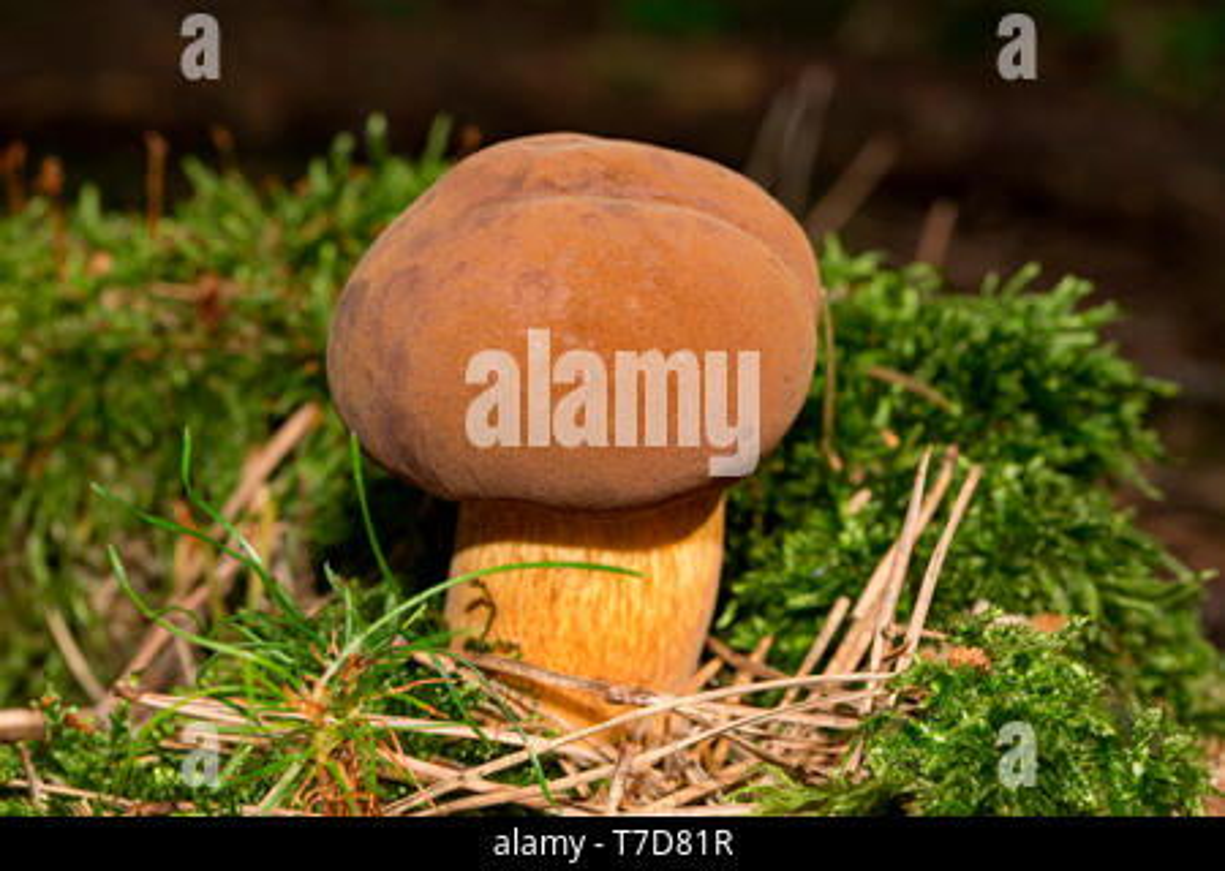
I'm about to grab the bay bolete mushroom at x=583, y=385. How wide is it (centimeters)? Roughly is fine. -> Something like 6 cm.
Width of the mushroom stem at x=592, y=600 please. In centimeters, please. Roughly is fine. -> Probably around 3 cm.
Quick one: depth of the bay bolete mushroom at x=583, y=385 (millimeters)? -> The camera is 165 mm from the bay bolete mushroom at x=583, y=385.
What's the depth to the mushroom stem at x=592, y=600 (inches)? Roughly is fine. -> Roughly 7 in from the viewpoint.
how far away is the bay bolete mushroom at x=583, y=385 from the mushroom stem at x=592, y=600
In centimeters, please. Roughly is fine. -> About 3 cm, straight-line.
